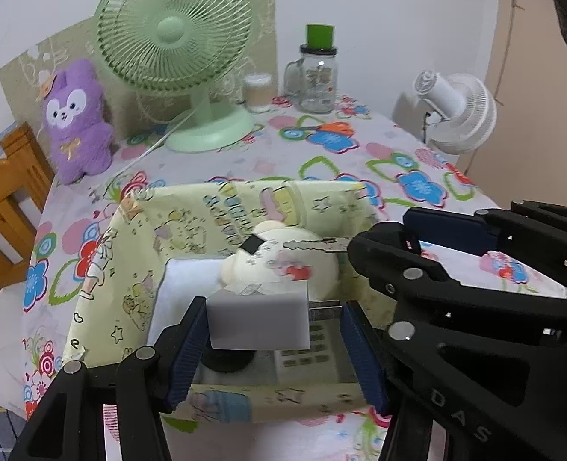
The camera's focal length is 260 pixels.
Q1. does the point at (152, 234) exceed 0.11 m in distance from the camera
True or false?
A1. True.

